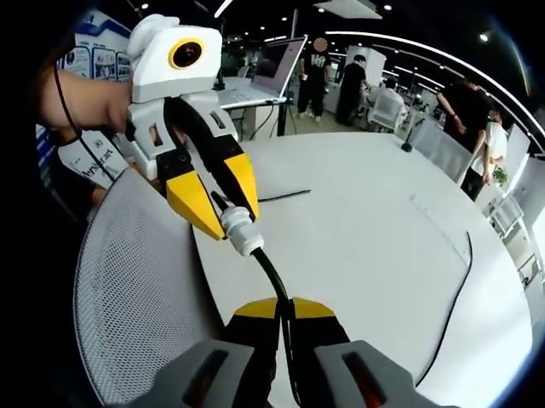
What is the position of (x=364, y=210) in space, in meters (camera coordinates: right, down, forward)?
(0.203, -0.002, 0.394)

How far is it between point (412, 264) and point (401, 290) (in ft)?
0.245

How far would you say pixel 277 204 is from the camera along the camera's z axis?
1.248 feet

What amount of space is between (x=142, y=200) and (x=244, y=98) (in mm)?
461

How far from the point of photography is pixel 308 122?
3.045m

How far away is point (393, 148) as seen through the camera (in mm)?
739

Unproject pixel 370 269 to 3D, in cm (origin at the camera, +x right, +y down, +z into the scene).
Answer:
(16.7, 10.7, 28.6)

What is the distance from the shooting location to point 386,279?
27.2 centimetres

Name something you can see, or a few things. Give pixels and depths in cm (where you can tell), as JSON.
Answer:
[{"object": "cable", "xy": [270, 269]}, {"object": "short black strand", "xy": [281, 195]}, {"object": "gland", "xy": [240, 230], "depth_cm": 10.3}]

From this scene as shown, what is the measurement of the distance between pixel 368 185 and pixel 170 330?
1.789ft

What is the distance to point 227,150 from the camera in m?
0.122

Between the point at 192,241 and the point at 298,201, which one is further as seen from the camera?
the point at 298,201

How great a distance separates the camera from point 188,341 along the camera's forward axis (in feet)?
0.563

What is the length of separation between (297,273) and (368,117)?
118.02 inches

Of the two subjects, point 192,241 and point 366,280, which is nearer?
point 366,280

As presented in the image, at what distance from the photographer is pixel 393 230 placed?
1.167 feet

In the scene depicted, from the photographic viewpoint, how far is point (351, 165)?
534 millimetres
